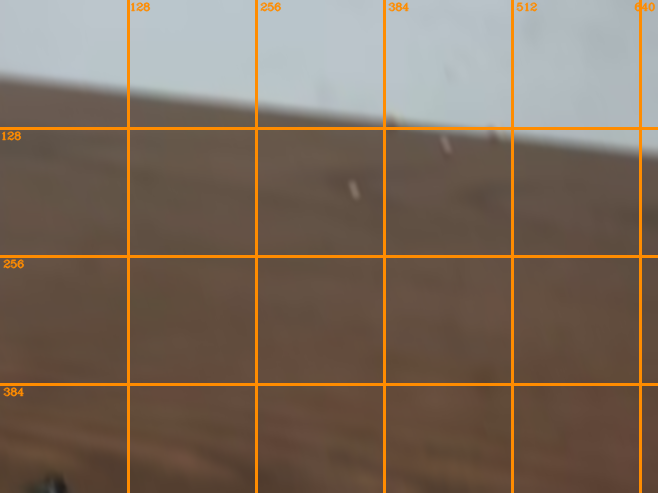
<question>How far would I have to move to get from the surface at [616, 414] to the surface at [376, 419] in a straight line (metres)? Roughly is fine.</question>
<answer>~0.11 m</answer>
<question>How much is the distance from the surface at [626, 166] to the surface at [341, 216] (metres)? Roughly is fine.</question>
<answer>~0.23 m</answer>
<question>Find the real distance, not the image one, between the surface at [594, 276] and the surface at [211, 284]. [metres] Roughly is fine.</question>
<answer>~0.21 m</answer>
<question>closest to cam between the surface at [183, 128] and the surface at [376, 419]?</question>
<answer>the surface at [376, 419]</answer>
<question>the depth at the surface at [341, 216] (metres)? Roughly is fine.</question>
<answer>~0.50 m</answer>
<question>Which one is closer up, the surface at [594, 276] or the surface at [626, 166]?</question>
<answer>the surface at [594, 276]</answer>
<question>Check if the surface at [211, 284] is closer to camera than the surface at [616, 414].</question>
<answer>no</answer>
